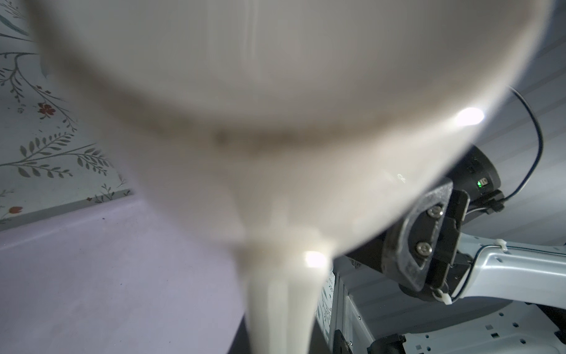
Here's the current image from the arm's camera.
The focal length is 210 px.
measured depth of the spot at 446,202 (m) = 0.127
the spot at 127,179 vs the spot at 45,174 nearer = spot at 45,174
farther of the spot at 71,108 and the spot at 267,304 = spot at 71,108
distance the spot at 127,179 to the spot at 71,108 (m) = 0.092
